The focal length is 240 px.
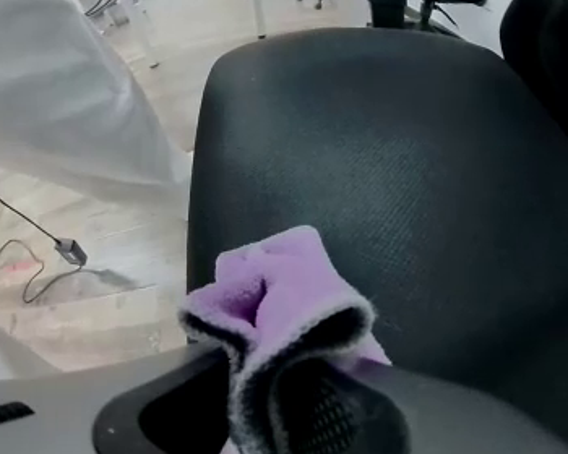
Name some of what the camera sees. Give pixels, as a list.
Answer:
- floor (21, 255)

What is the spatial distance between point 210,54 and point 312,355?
1647 mm

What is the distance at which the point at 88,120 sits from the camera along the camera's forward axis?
226mm

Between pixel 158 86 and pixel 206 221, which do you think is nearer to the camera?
pixel 206 221

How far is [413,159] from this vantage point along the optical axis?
0.17 metres

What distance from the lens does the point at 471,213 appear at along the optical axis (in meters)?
0.15

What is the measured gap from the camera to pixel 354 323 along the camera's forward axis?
83 mm

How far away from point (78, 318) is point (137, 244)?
11.19 inches

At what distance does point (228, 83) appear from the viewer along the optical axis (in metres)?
0.23

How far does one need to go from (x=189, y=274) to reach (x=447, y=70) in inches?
12.97

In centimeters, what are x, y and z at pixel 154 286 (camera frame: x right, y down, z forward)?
(-34.1, 16.0, 59.6)

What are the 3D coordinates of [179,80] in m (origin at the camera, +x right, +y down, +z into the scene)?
(-0.550, -0.788, 1.125)

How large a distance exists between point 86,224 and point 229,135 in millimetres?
809

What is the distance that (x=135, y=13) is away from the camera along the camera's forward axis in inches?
37.27

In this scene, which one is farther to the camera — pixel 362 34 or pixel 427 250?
pixel 362 34

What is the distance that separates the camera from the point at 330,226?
0.15 meters

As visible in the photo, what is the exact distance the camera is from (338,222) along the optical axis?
156 mm

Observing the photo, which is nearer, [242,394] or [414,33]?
[242,394]
